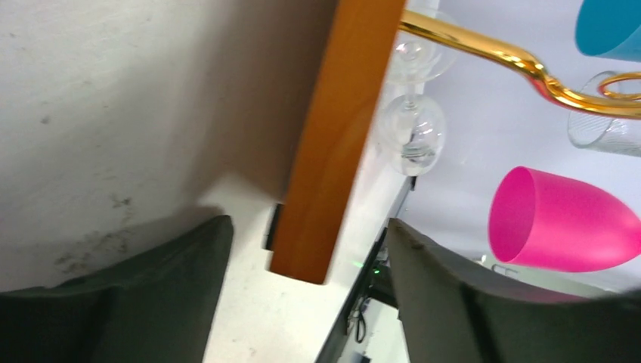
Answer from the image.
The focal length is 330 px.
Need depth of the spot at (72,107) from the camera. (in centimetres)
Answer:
Approximately 8.0 centimetres.
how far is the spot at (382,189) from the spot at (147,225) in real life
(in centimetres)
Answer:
Approximately 40.0 centimetres.
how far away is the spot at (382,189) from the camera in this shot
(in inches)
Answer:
Looks like 18.9 inches.
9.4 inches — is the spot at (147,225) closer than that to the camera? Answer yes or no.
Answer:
Yes
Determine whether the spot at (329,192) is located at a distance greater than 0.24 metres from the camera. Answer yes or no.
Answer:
No
